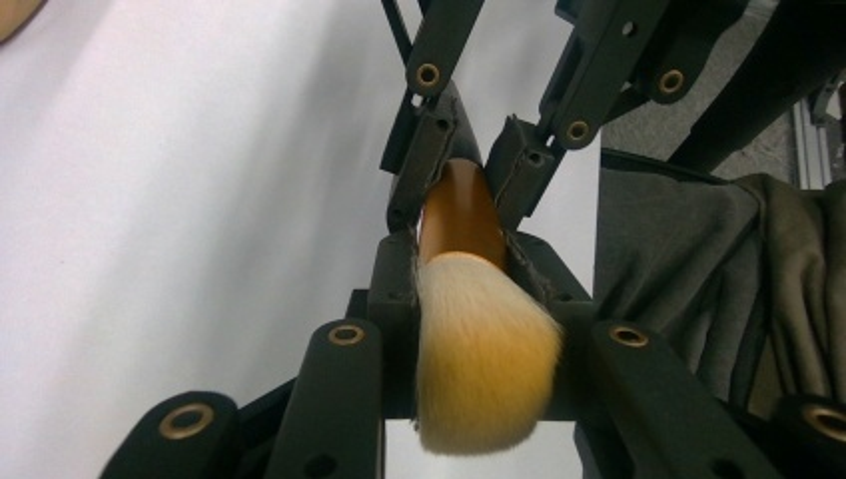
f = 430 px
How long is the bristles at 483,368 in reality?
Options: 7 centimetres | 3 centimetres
3 centimetres
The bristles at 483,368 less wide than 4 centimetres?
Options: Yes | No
Yes
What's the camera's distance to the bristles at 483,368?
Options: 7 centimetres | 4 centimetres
7 centimetres
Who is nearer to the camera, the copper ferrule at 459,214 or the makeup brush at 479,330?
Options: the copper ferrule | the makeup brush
the makeup brush
